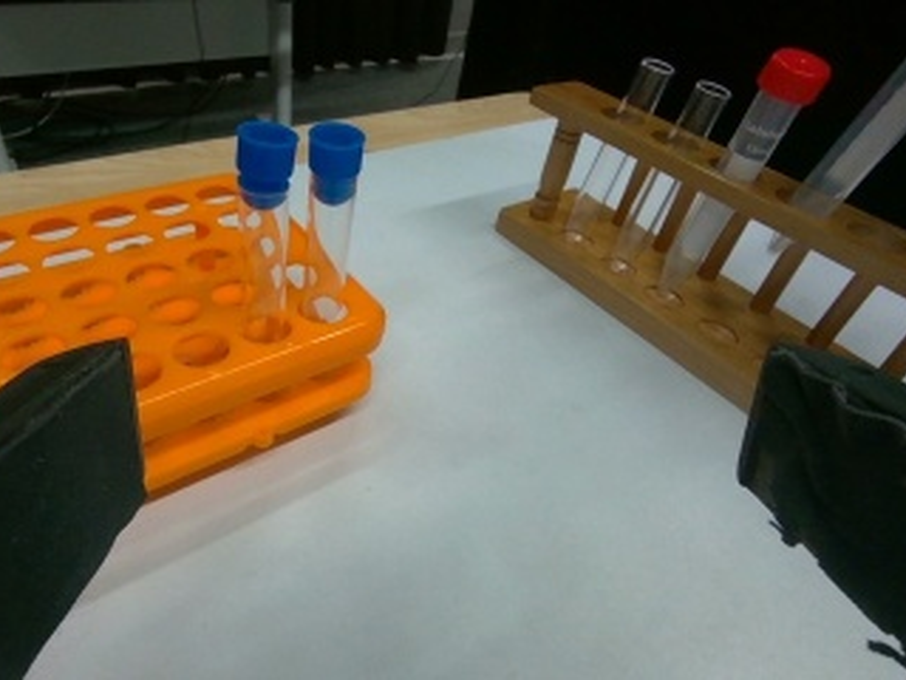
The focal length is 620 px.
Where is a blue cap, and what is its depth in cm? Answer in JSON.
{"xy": [338, 140], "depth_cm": 17.9}
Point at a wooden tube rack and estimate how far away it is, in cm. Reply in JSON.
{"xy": [717, 324], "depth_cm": 29.7}
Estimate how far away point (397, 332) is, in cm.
28.8
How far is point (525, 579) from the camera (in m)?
0.20
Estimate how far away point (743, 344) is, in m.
0.29
